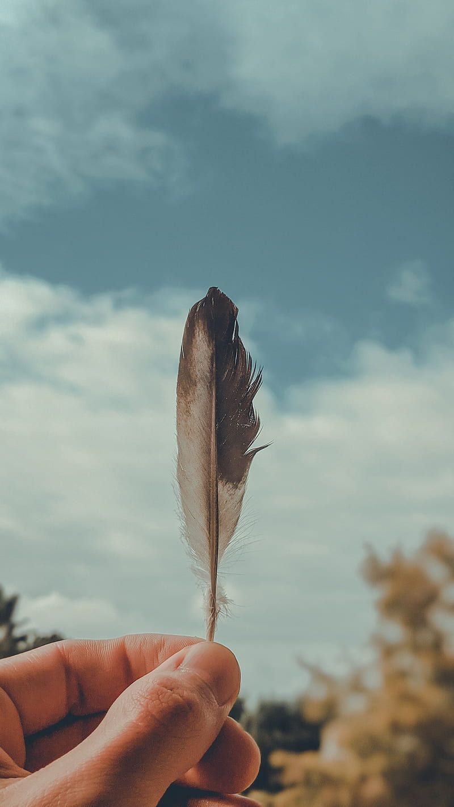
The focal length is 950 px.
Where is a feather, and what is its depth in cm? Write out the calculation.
Position in the image: (213, 437)
Edge pixels: (208, 638), (218, 290)
Apparent span = √((218 - 208)² + (638 - 290)²) = 348 px
Actual span ≈ 10.5 cm
Depth = focal length × actual span / apparent span = 950 × 10.5 / 348 = 28.7 cm
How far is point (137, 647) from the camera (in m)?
0.290
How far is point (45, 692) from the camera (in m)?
0.275
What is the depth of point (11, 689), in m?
0.266
